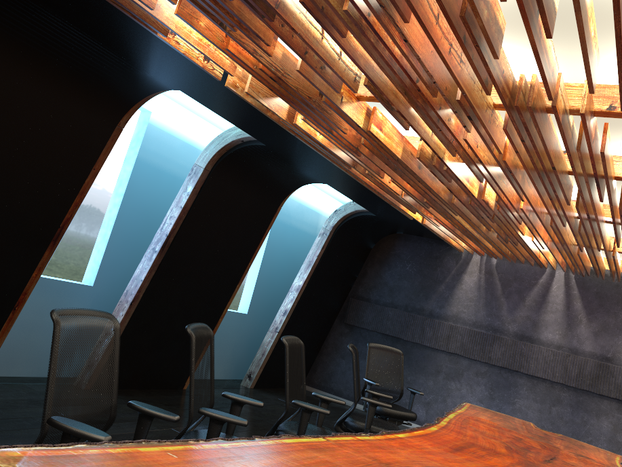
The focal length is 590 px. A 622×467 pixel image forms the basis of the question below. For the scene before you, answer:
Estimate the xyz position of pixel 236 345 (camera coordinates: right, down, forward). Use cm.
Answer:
(-121, 180, 1000)

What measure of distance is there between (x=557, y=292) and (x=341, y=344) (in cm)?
376

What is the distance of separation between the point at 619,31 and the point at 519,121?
140cm

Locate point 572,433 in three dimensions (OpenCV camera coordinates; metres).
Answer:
(3.77, 2.84, 8.95)

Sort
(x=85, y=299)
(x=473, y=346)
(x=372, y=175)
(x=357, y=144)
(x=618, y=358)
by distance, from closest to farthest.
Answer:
(x=357, y=144) → (x=372, y=175) → (x=85, y=299) → (x=618, y=358) → (x=473, y=346)

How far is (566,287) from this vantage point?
9.34m

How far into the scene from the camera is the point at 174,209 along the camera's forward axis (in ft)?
22.4

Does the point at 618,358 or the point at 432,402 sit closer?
the point at 618,358

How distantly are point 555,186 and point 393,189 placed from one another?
2.02m

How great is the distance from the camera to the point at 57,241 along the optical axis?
5.68 meters

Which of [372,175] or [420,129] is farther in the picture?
[372,175]

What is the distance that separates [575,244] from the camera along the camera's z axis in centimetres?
771

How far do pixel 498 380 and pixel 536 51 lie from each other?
7.78 metres

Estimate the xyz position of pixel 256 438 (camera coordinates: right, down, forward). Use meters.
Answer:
(-0.28, 1.04, 3.22)

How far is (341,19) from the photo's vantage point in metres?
2.85

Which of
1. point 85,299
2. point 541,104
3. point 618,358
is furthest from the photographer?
point 618,358

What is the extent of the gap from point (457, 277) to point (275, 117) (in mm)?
6097

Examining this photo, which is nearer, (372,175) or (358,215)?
(372,175)

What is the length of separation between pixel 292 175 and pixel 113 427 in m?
3.50

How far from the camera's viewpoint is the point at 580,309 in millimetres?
9188

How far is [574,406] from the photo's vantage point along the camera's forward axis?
29.5 feet

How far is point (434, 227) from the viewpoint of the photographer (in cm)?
858

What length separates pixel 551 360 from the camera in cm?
924
